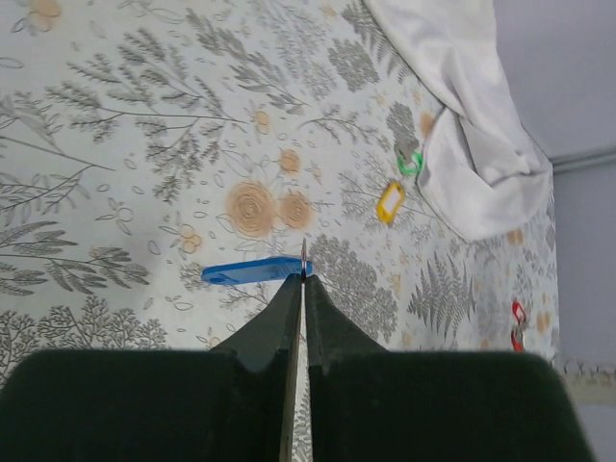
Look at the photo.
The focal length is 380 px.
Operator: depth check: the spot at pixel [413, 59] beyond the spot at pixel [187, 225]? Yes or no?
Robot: yes
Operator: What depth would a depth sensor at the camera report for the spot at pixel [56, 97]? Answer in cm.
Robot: 19.1
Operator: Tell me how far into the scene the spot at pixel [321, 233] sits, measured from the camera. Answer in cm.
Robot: 31.1
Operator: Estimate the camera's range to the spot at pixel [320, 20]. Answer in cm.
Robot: 34.2
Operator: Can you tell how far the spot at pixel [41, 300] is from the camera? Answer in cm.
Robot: 17.7
